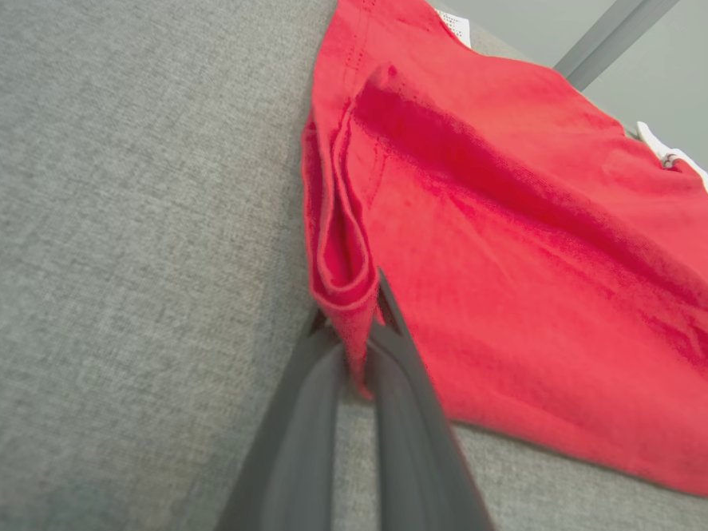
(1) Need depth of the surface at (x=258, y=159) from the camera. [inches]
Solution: 4.8 inches
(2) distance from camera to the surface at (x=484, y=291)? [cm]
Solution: 13.1 centimeters
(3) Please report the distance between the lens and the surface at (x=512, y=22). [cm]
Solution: 55.2 centimeters
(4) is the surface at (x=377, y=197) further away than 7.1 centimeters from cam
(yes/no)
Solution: Yes
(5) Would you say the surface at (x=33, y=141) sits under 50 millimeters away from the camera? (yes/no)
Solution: No
